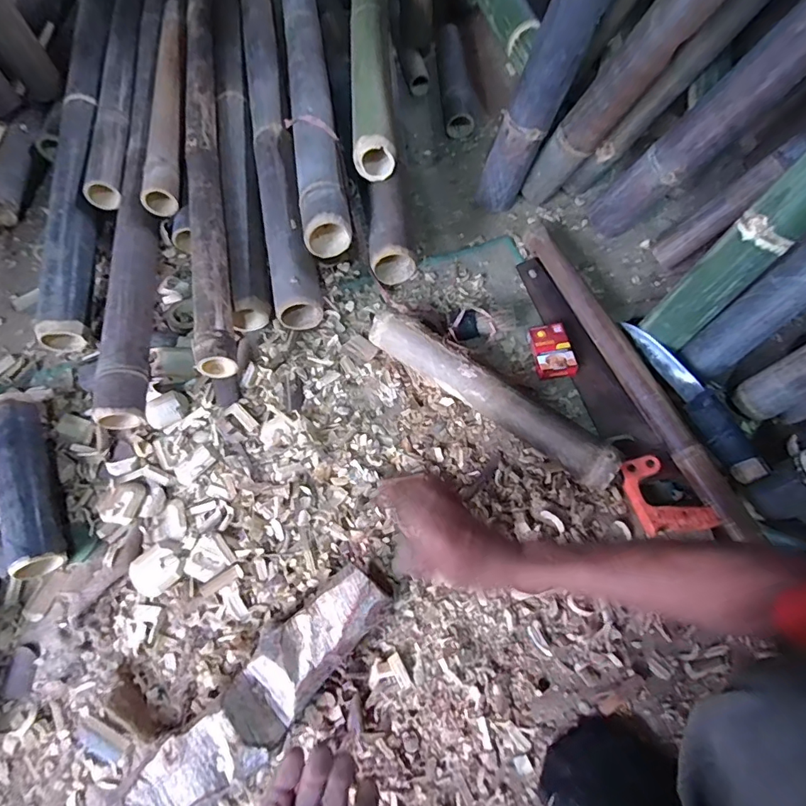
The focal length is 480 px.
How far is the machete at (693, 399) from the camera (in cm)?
67.7
